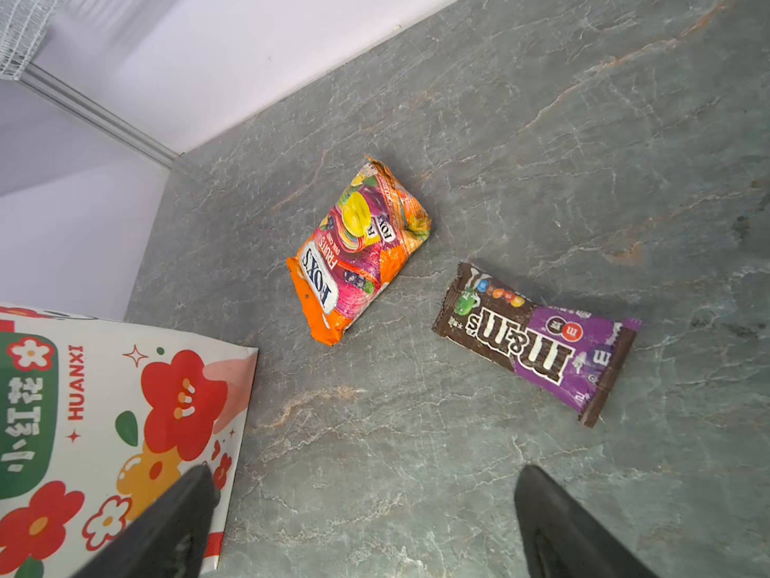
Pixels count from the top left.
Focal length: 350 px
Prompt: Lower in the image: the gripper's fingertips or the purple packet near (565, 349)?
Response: the gripper's fingertips

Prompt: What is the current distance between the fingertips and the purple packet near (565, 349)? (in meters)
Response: 0.175

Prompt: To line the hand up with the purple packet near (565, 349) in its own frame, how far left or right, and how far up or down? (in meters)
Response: 0.126 to the right / 0.043 down

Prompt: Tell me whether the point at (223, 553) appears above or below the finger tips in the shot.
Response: below

